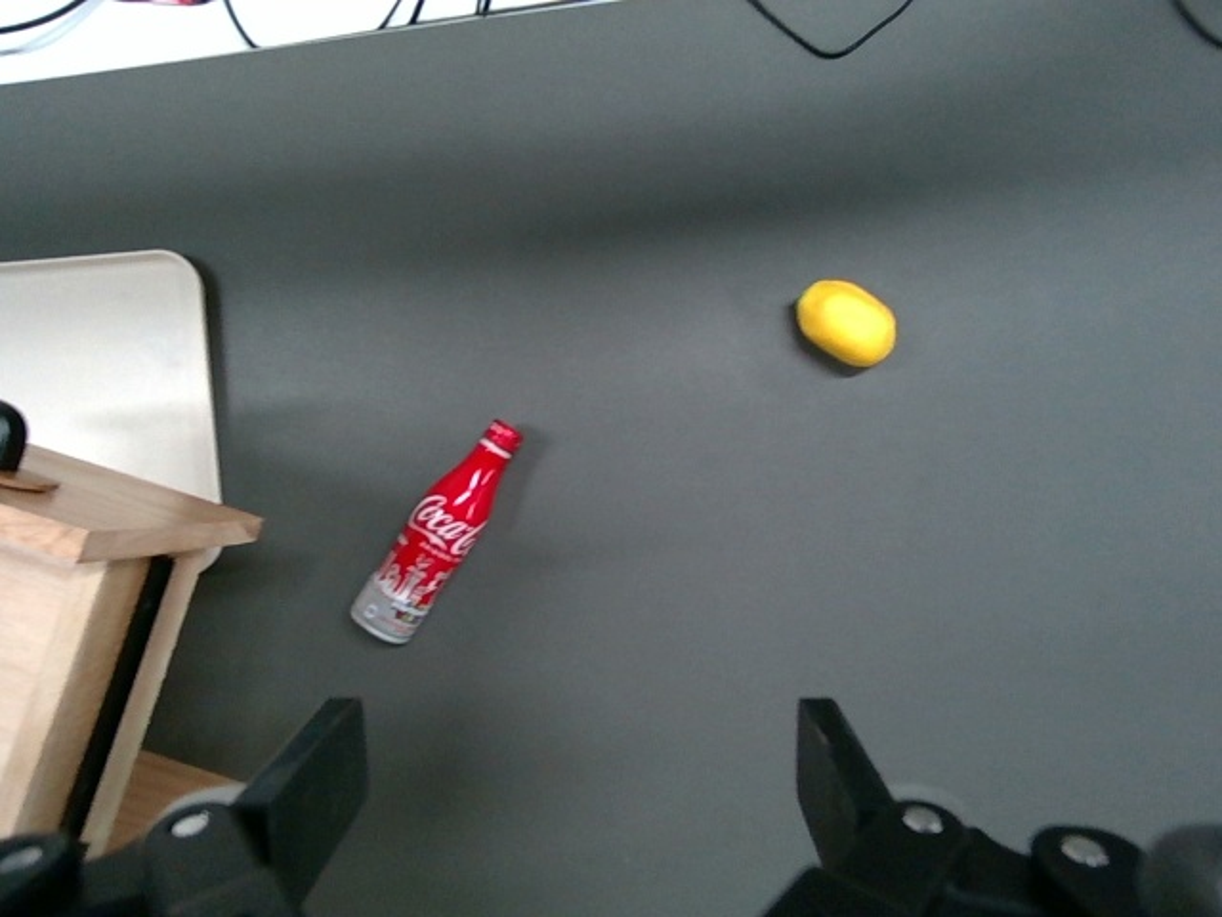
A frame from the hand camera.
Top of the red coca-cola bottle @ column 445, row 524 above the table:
4 cm.
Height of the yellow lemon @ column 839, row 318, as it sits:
5 cm.
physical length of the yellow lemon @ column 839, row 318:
8 cm.
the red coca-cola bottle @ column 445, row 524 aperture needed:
5 cm.
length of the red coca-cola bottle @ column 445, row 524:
19 cm.
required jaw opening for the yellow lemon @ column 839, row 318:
5 cm.
